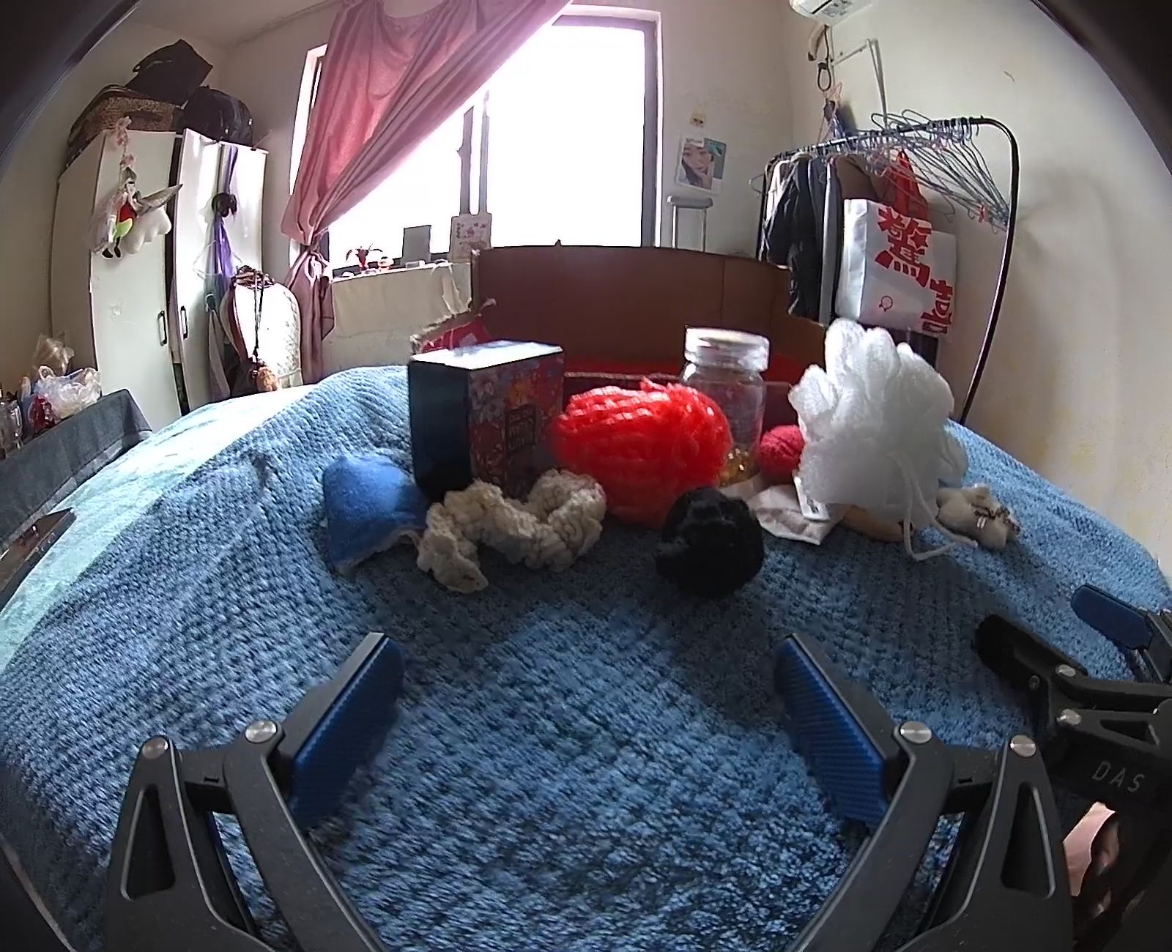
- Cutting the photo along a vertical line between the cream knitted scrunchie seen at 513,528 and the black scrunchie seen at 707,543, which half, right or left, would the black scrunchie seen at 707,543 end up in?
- Right.
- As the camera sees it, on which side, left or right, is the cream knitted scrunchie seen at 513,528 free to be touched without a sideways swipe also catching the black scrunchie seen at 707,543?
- Left.
